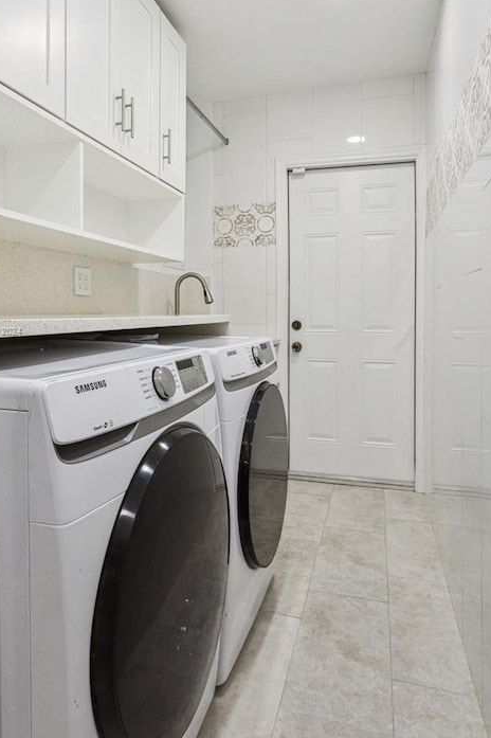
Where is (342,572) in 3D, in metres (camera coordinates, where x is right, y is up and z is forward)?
(0.38, -0.81, 2.09)

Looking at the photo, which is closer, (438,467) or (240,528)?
(240,528)

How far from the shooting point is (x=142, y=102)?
1921mm

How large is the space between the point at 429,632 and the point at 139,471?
137cm

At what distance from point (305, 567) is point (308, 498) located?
32.0 inches

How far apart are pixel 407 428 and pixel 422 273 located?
920mm

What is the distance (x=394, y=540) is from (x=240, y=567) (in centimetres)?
121

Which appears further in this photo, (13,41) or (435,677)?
(435,677)

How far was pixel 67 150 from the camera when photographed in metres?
1.55

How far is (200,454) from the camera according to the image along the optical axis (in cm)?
101

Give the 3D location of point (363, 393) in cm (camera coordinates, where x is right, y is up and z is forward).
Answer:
(72, -14, 312)

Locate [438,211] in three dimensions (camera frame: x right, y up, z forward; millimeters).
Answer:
(872, 719, 2259)

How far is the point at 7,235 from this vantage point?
155cm

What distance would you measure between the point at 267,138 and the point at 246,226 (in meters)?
0.56

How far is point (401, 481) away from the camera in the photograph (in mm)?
3100

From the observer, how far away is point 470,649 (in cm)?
154

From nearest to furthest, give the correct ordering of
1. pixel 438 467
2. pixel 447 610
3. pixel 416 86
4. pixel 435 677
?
pixel 435 677
pixel 447 610
pixel 438 467
pixel 416 86

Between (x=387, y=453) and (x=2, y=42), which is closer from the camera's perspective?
(x=2, y=42)

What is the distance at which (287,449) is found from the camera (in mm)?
1844

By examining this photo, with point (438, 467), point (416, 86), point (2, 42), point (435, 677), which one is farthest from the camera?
point (416, 86)

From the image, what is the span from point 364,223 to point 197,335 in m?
1.36

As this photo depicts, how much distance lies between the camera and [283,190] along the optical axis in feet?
10.0

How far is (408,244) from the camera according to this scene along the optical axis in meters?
2.96
